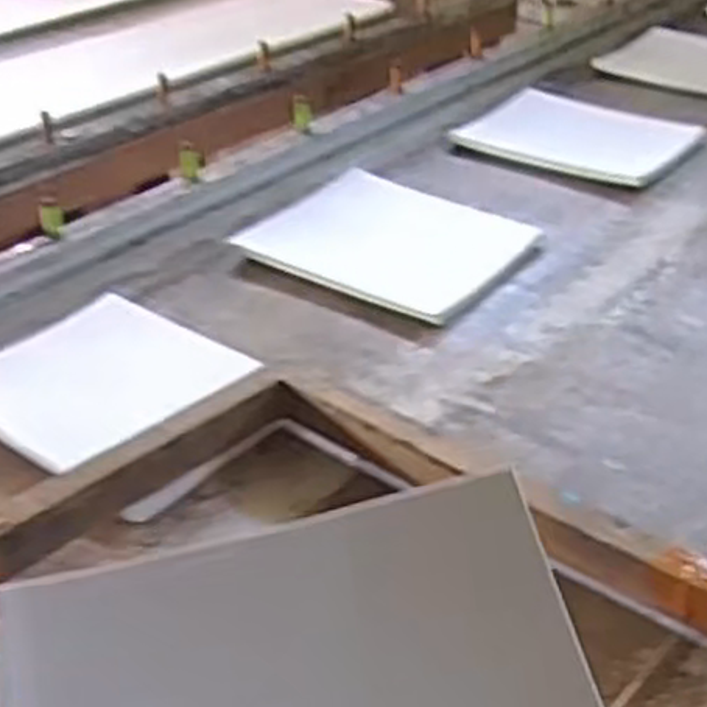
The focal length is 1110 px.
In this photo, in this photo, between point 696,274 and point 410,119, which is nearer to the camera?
point 696,274

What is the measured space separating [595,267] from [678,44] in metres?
0.71

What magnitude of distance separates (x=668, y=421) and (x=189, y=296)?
478 mm

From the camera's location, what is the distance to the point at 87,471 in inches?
31.87

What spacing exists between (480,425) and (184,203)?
0.51 m

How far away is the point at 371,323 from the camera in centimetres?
106.3

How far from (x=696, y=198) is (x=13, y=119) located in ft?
3.05

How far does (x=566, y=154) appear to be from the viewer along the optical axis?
139.0 cm

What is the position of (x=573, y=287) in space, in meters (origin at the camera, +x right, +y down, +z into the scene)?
(0.222, -0.067, 1.114)

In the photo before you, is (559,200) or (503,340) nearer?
(503,340)

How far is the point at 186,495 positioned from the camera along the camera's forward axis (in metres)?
0.86

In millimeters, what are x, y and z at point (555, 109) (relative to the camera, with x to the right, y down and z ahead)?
(269, -323, 1487)

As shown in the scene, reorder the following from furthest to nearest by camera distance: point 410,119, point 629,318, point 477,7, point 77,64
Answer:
point 477,7 > point 77,64 > point 410,119 > point 629,318

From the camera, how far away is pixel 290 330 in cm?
104.2

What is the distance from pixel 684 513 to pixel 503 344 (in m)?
0.27

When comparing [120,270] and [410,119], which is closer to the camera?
[120,270]

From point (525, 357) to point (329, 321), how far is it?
0.19 meters

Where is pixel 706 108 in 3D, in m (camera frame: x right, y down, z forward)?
(0.476, -0.331, 1.497)

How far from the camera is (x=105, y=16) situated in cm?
221.1

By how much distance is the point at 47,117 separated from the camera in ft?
5.16

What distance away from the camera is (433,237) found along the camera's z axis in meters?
1.21

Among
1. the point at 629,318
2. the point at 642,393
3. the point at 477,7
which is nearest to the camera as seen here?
the point at 642,393

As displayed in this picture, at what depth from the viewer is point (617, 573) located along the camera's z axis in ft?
2.37
